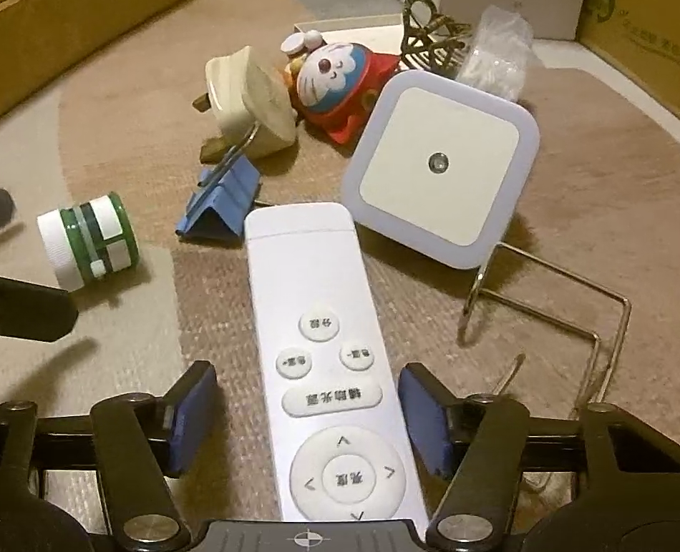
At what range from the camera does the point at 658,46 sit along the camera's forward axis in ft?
1.00

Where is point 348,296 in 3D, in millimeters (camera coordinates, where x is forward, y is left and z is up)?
(169, -3, -6)

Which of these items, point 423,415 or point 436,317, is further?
point 436,317

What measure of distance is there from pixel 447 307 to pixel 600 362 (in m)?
0.06

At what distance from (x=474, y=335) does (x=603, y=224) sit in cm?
9.8

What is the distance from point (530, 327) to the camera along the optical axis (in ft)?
0.61

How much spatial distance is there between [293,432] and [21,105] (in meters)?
0.27

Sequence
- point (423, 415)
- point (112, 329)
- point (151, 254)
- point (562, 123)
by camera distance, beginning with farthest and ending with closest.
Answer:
point (562, 123), point (151, 254), point (112, 329), point (423, 415)

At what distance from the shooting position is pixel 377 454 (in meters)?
0.14

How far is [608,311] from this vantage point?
0.19m

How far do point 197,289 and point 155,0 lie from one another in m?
0.30

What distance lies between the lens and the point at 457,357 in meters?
0.18

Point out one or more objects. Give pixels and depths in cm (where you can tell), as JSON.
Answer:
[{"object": "spool", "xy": [87, 238], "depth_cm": 17.1}, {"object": "square night light", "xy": [442, 170], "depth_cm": 18.8}, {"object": "cat figurine", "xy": [334, 81], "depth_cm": 23.4}, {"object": "cream plug", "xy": [248, 102], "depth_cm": 21.6}, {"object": "wire hook", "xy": [537, 312]}, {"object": "white remote", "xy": [320, 324], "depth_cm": 16.2}]

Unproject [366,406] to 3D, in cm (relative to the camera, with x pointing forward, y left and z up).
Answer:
(14.7, -0.7, -3.6)

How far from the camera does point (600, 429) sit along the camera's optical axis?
8.1 centimetres

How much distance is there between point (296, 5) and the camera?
0.39 metres

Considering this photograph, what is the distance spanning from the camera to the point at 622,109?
1.008 ft

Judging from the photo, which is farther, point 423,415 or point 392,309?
point 392,309
